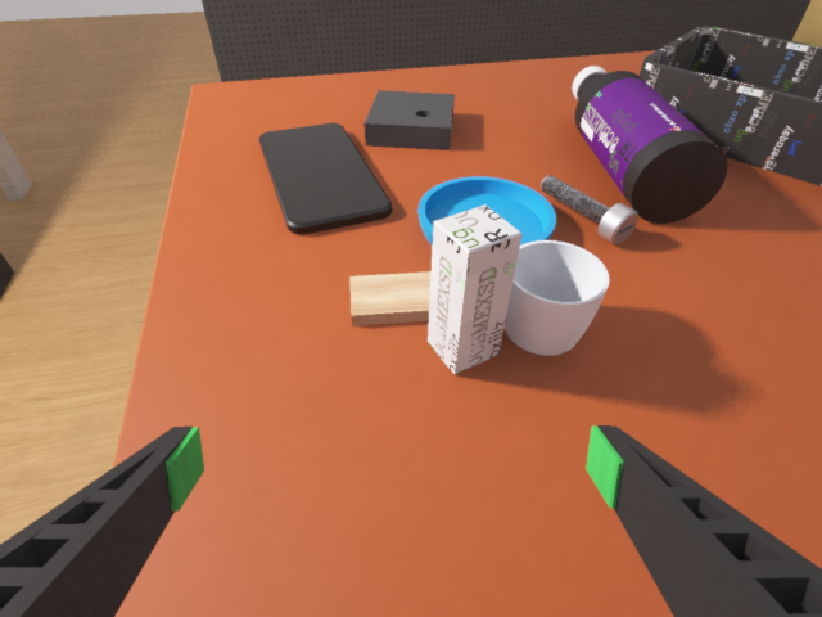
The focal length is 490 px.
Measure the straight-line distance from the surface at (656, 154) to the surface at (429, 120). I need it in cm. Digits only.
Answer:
17.5
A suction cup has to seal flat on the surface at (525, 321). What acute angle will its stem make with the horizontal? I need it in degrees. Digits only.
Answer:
6
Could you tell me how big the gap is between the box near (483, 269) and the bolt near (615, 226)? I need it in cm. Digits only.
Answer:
11.1
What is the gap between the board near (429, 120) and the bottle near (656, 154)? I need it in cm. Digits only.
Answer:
9.7
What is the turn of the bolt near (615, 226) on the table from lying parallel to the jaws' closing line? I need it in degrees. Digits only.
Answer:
56
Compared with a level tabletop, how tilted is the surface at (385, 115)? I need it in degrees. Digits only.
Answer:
0
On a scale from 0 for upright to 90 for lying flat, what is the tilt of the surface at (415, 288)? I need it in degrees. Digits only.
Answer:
90
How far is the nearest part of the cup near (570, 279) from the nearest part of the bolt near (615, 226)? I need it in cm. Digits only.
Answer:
6.4
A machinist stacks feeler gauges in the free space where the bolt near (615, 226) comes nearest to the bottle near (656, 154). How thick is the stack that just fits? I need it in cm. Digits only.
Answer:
0.9
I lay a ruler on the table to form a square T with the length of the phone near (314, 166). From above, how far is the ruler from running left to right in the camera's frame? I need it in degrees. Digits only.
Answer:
21
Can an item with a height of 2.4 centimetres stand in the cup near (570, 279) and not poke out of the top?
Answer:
yes
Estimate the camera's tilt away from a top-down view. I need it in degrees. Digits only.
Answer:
46
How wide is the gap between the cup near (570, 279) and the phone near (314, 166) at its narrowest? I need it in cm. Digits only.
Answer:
10.7
